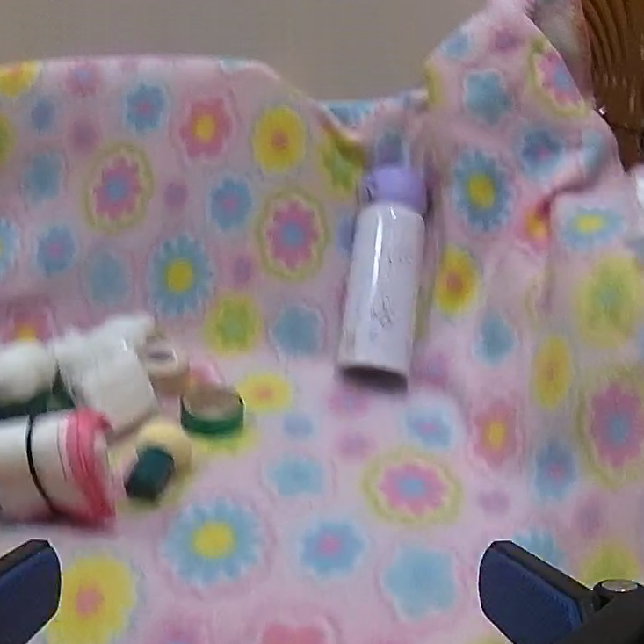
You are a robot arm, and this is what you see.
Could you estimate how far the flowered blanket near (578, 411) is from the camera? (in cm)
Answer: 37.6
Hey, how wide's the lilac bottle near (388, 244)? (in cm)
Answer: 6.1
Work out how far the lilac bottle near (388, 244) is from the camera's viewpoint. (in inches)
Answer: 21.7
